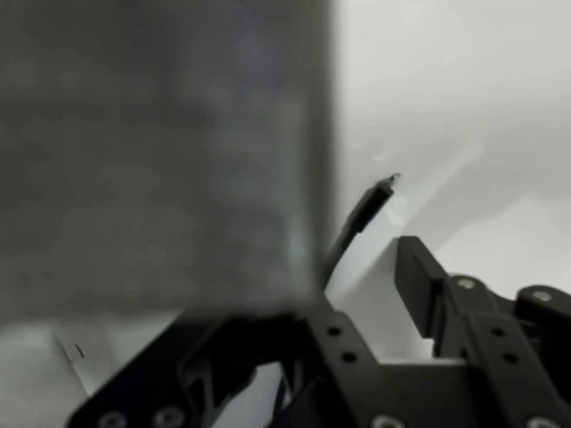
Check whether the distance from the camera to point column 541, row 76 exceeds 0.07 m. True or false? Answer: true
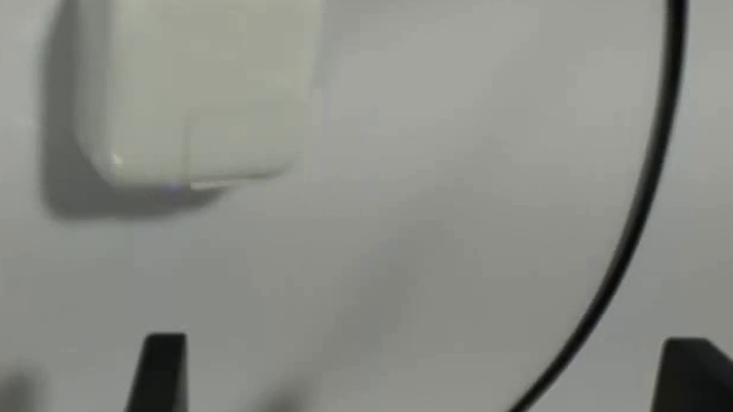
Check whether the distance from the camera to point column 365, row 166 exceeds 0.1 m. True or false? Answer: true
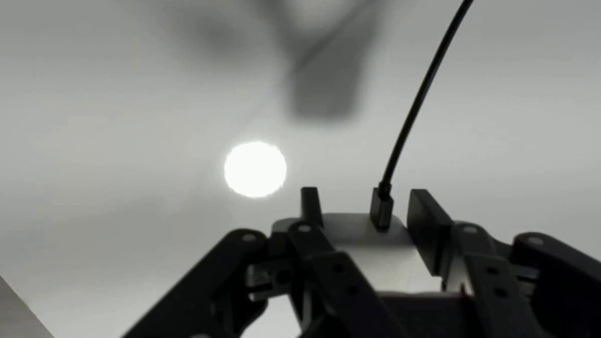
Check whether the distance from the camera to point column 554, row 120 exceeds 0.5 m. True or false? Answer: false
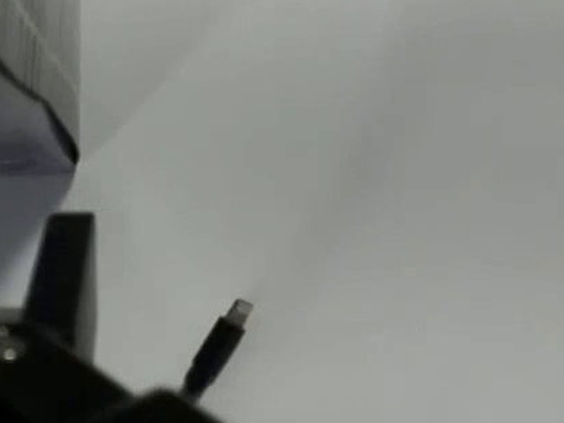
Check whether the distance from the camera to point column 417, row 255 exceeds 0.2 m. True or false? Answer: true
